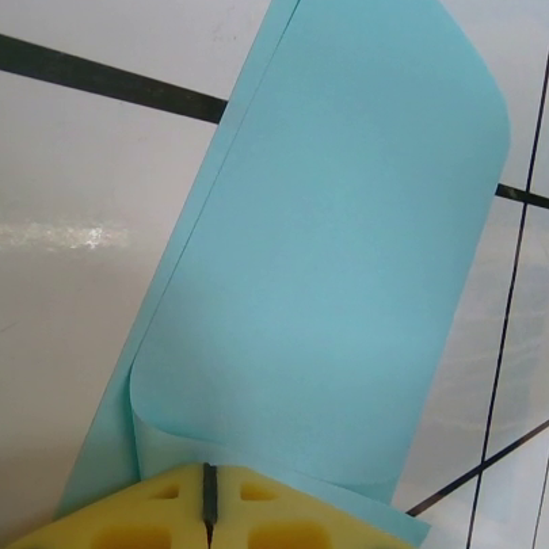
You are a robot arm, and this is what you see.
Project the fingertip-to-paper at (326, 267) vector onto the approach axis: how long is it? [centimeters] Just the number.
3.3
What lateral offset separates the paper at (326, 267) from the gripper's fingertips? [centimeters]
right by 2.4
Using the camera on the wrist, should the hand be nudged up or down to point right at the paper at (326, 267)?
up
